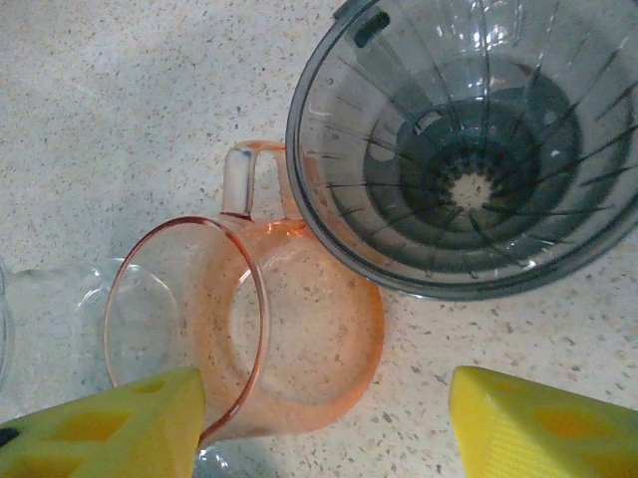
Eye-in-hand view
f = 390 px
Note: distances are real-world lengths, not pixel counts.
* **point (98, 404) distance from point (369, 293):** 5.4 in
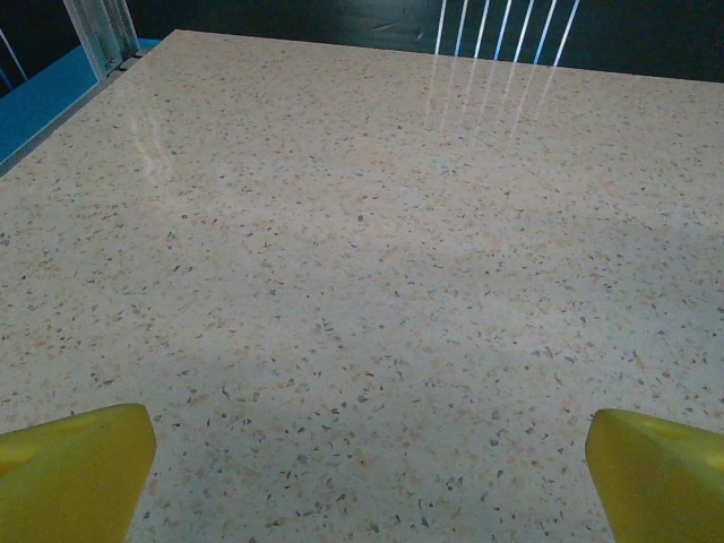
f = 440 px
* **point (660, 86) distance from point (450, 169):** 9.8 in
